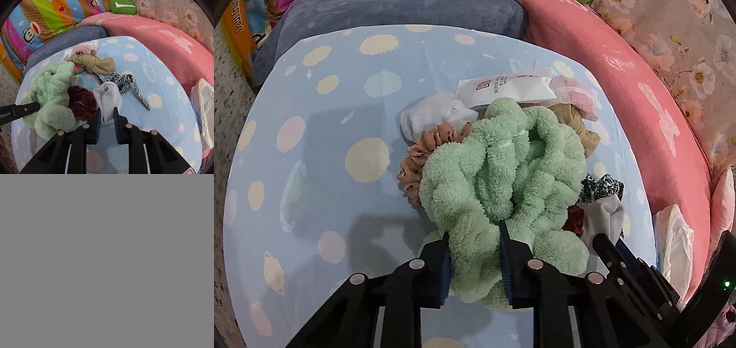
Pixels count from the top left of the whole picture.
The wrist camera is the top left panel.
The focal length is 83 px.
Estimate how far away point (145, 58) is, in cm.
23.7
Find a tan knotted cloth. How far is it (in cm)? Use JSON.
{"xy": [93, 63], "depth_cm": 17.8}
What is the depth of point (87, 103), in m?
0.142
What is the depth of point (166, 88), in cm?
16.9
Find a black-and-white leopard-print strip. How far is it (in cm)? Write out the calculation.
Location: (124, 81)
Opposite edges: (122, 93), (132, 74)
Apparent span = sqrt((132 - 122)^2 + (93 - 74)^2) = 21 px
Actual span ≈ 4.2 cm
Distance from the camera = focal length * actual span / apparent span = 83 * 4.2 / 21 = 16.6 cm
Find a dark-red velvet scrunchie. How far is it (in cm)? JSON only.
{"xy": [83, 101], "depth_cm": 14.9}
